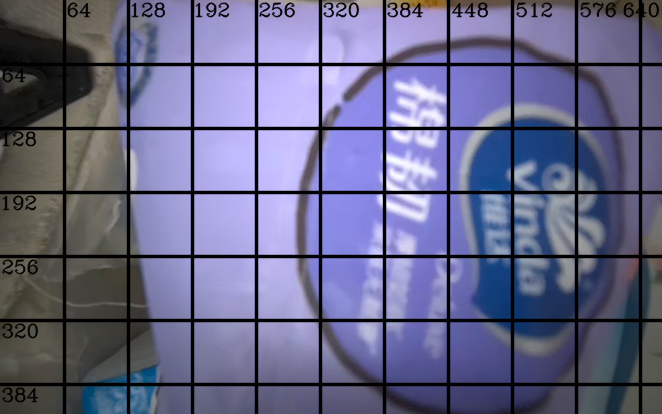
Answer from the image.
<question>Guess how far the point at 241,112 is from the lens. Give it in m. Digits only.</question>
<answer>0.060</answer>
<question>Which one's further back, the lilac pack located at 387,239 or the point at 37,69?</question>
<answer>point at 37,69</answer>
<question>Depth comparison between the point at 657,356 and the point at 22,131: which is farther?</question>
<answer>point at 22,131</answer>
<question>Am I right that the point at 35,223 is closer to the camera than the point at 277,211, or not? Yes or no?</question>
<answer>no</answer>
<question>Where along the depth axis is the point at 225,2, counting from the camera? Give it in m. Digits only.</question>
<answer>0.061</answer>
